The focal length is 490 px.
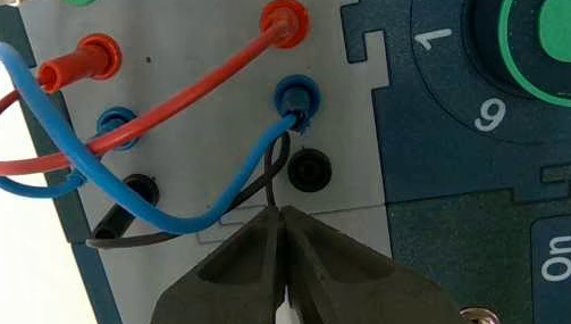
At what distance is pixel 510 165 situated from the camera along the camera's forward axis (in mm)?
150

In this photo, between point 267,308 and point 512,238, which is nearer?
point 267,308

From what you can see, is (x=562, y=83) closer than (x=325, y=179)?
Yes

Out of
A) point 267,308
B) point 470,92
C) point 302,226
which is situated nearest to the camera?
point 267,308

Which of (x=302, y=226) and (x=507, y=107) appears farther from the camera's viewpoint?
(x=507, y=107)

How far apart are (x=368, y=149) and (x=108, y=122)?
80mm

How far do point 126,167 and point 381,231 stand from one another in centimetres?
8.4

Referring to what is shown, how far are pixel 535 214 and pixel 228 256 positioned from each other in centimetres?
10.3

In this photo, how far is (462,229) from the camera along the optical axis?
15.8 cm

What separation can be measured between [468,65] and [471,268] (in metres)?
0.066

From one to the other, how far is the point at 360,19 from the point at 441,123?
0.126 feet

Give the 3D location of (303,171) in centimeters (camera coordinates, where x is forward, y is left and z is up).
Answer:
(15.2, -0.5, -0.3)

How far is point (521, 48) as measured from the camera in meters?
0.119

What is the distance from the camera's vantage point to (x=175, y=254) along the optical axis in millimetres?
167

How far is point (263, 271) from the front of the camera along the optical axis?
95 millimetres

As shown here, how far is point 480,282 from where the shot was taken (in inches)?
6.49

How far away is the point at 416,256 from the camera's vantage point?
0.163m

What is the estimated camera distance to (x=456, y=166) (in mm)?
151

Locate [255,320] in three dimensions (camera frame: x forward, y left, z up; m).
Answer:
(0.077, 0.005, -0.024)

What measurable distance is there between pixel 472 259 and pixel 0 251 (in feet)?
0.818

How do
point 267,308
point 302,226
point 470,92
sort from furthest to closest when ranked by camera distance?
point 470,92 > point 302,226 > point 267,308

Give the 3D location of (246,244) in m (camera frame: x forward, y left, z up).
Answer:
(0.108, 0.009, -0.018)

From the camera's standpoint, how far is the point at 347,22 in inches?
5.41
